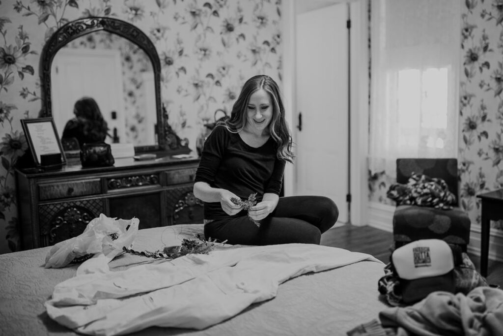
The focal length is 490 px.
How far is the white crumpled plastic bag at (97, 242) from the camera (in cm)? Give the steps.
Endpoints: (56, 268), (134, 217)
Actual size: about 36.6 cm
Size in the image = sqrt((134 - 56)^2 + (268 - 217)^2) = 93 px
Depth = focal length * actual size / size in the image = 490 * 36.6 / 93 = 192.8 cm
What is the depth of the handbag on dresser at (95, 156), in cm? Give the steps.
Endpoints: (79, 156), (113, 156)
Actual size: about 22.7 cm
Size in the image = 113 - 79 = 34 px
Depth = focal length * actual size / size in the image = 490 * 22.7 / 34 = 327.1 cm
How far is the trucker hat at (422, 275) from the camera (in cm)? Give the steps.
Endpoints: (391, 264), (455, 264)
Actual size: about 18.7 cm
Size in the image = 455 - 391 = 64 px
Depth = focal length * actual size / size in the image = 490 * 18.7 / 64 = 143.2 cm
